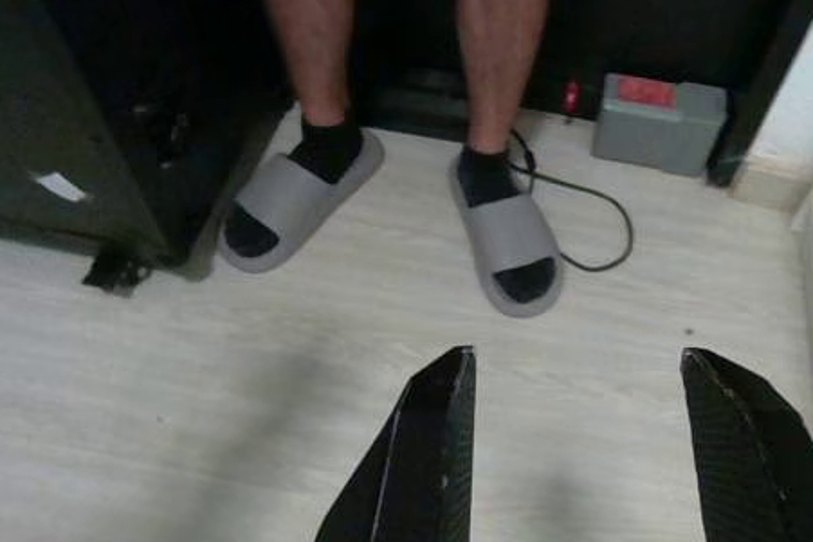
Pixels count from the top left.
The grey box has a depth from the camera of 103.3 cm.
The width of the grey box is 16.8 cm.
